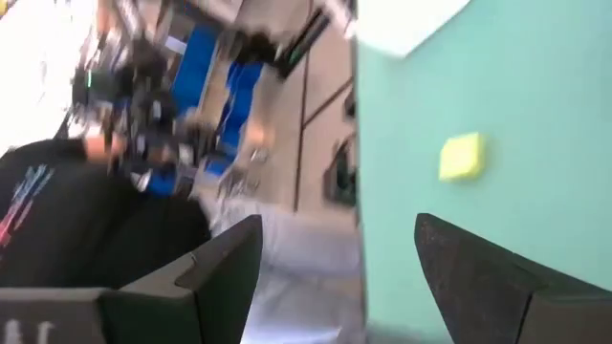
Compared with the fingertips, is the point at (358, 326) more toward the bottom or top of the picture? bottom
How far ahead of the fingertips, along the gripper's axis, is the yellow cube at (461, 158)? approximately 0.15 m
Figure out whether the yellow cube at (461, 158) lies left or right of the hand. right
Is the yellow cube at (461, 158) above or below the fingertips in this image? above
